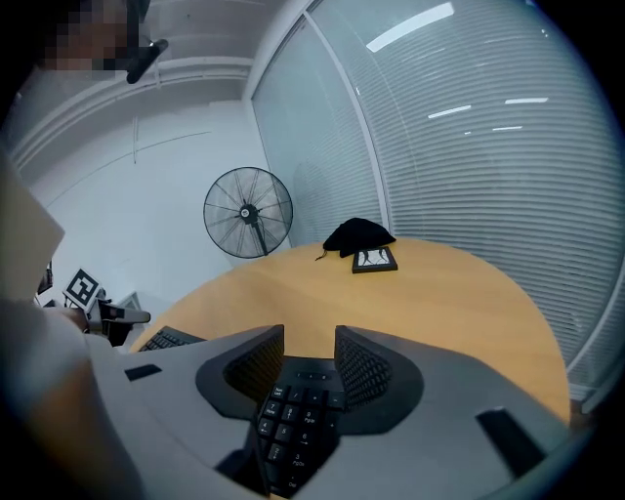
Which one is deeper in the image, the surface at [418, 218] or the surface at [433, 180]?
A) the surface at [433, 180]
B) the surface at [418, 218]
B) the surface at [418, 218]
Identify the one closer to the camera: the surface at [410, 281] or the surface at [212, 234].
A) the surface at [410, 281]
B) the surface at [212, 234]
A) the surface at [410, 281]
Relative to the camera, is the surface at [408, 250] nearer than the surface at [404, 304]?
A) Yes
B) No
B) No
